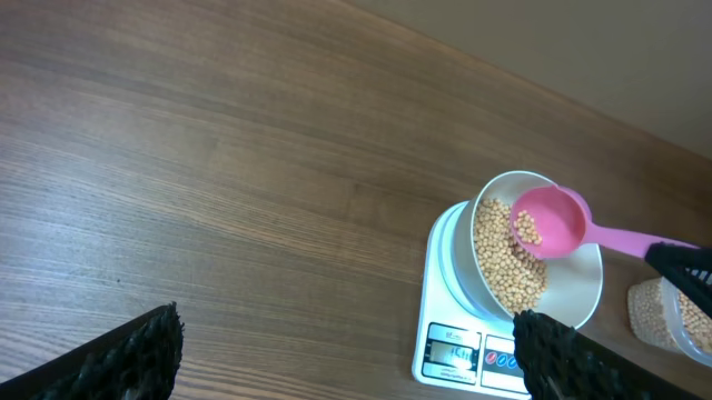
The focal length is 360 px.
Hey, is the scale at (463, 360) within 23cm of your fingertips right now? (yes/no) No.
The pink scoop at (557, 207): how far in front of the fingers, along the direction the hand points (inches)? About 10.1in, forward only.
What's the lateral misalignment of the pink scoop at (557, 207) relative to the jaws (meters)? Roughly 0.204m to the right.
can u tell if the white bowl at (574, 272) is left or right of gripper Right, as far as I can tell.
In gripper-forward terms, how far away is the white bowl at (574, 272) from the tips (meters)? 0.255m ahead.
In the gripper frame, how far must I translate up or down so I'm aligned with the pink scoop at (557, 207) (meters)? You'd move 0.094m down.
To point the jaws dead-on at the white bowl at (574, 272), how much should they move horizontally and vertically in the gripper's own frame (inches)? It's 9.6in to the right and 7.0in down in the gripper's frame.
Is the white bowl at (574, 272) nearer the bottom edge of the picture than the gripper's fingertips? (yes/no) No.
